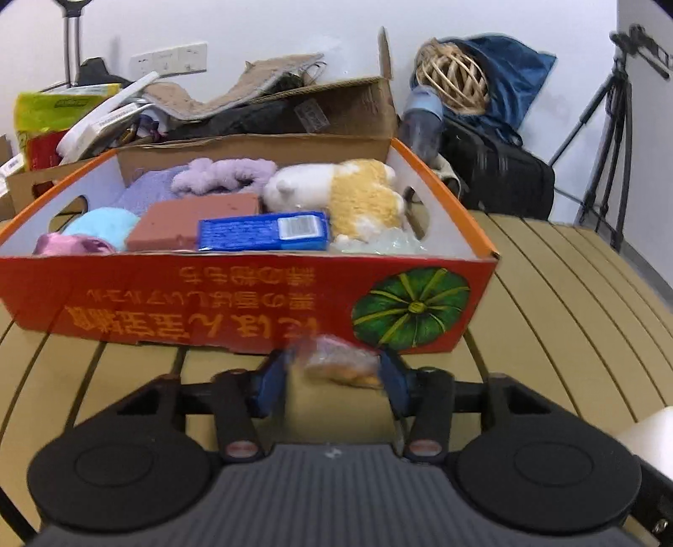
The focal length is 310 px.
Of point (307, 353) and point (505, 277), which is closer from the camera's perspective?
point (307, 353)

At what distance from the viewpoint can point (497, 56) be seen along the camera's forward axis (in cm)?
54.5

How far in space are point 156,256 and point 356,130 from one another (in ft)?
1.421

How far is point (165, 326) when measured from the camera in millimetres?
150

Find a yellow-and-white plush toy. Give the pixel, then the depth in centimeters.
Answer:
(340, 189), 25.0 centimeters

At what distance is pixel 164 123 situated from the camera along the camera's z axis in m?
0.390

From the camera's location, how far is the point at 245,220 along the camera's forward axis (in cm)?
17.2

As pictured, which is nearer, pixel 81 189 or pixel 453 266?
pixel 453 266

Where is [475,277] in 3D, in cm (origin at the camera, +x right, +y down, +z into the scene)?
(6.7, -0.2, 14.0)

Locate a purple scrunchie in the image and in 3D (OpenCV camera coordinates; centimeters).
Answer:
[222,174], at (-10.2, -9.7, 26.2)

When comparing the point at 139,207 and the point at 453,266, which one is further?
the point at 139,207

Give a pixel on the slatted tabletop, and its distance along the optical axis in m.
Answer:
(559, 303), 0.225 m

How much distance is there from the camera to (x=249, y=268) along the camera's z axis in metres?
0.127

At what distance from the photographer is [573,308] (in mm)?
221

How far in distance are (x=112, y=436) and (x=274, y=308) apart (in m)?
0.097

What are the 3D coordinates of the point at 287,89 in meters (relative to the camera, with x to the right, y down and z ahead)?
(-0.083, -0.336, 0.475)

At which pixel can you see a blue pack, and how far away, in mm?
(264, 232), 171 mm

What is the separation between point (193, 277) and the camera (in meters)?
0.128

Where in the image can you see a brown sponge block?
(194, 216)

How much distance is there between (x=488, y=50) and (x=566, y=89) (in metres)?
0.451

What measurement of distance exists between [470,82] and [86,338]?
32.26 inches

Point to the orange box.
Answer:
(252, 303)

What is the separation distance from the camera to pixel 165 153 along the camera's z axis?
0.992 feet
